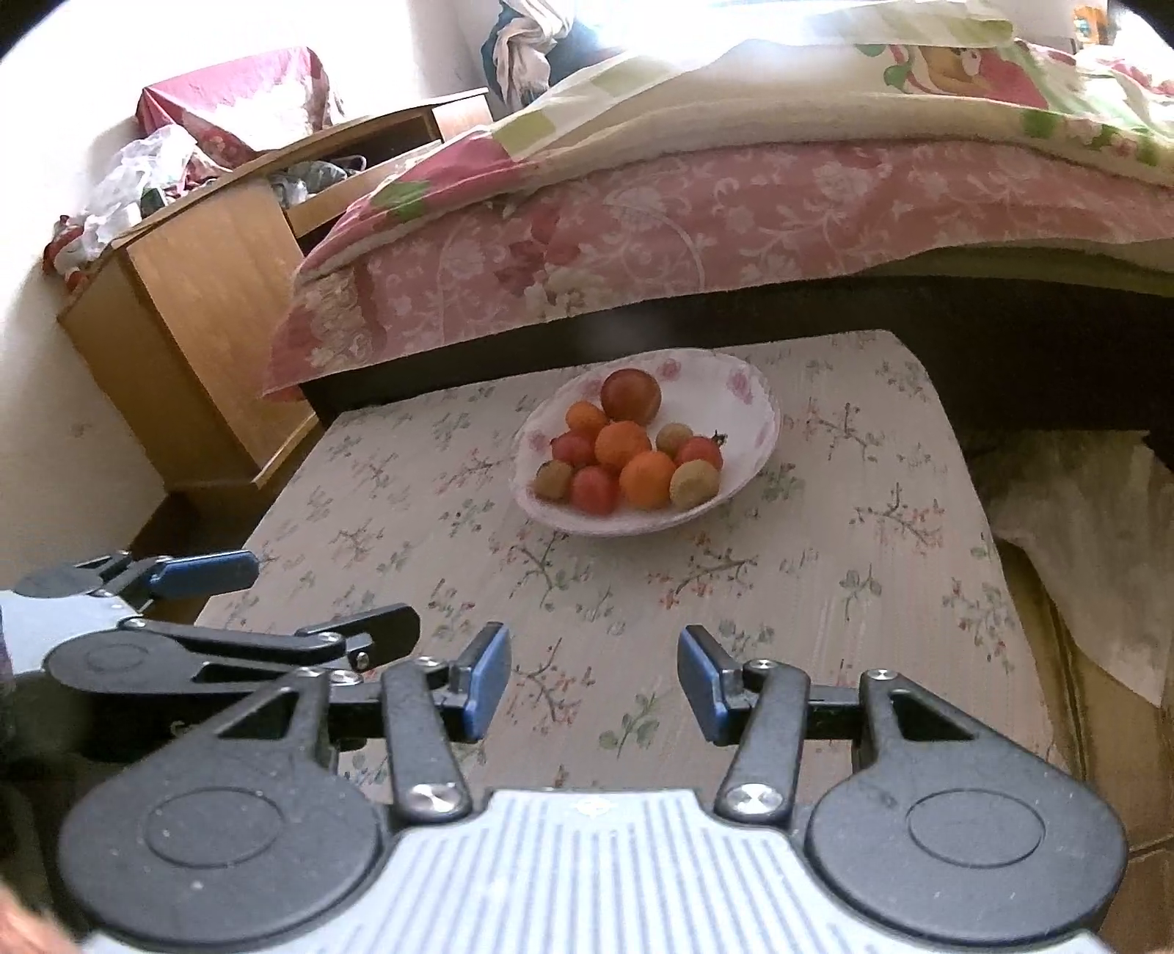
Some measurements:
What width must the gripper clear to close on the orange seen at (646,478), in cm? Around 3.1 centimetres.
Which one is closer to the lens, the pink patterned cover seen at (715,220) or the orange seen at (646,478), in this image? The orange.
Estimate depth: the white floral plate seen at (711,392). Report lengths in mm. Around 383 millimetres.
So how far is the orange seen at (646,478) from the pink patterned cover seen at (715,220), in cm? Around 22.6 centimetres.
